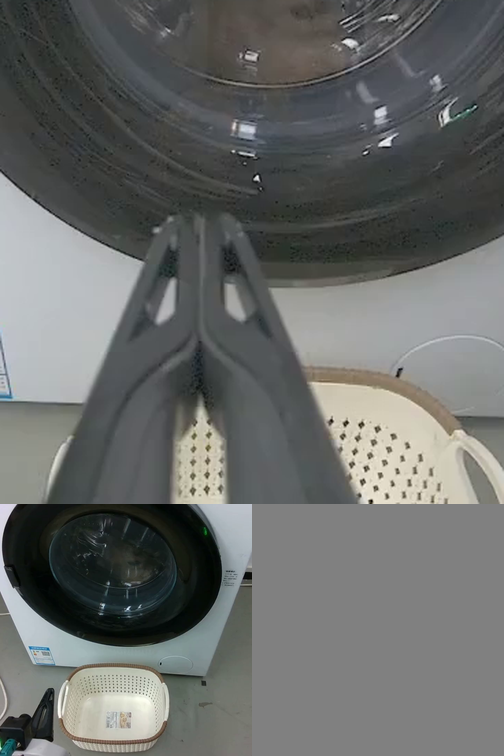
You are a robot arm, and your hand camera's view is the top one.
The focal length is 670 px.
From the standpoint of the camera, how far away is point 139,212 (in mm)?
476

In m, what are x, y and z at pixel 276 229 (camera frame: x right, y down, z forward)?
(0.016, -0.016, 0.486)

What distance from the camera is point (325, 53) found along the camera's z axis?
490 mm

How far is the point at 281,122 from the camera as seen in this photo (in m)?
0.501

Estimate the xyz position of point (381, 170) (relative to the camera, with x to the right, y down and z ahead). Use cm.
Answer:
(8.9, -5.6, 47.2)

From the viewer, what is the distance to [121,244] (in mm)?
492

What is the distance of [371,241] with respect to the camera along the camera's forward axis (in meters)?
0.495

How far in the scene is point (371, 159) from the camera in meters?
0.474

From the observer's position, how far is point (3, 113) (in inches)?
16.76

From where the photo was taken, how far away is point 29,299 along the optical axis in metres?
0.574

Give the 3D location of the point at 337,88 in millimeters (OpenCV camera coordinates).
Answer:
(64, -123, 503)

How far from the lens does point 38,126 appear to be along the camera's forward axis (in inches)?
17.11
